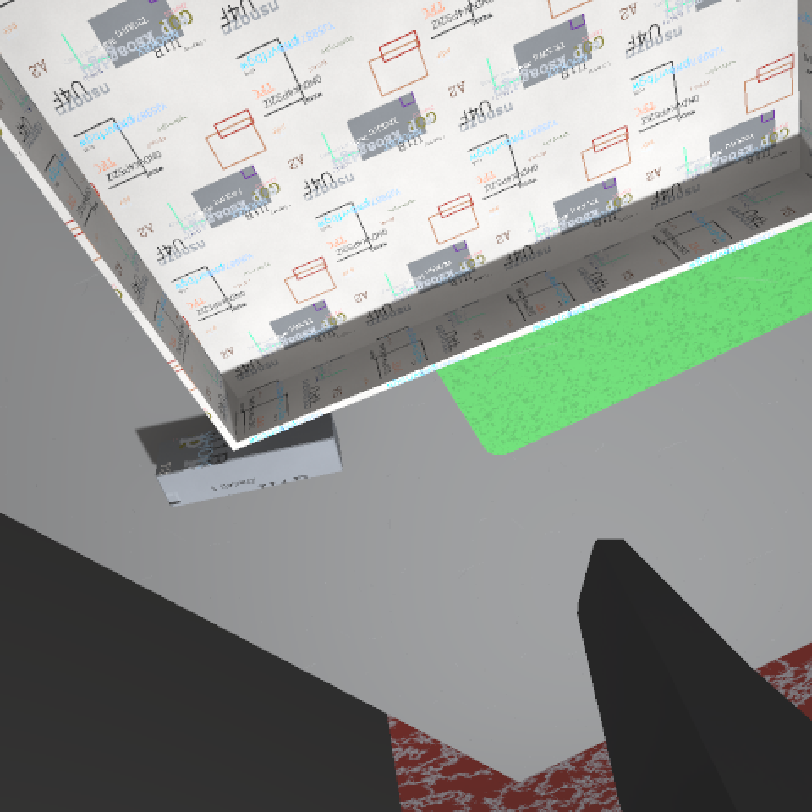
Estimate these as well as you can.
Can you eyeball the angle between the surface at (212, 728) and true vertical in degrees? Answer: 0
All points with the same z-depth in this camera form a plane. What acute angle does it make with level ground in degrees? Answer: 40
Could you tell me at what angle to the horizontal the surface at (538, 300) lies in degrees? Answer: 90
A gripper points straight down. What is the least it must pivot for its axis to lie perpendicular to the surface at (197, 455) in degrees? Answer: 90
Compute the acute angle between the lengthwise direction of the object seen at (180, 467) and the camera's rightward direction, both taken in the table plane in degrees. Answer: 8
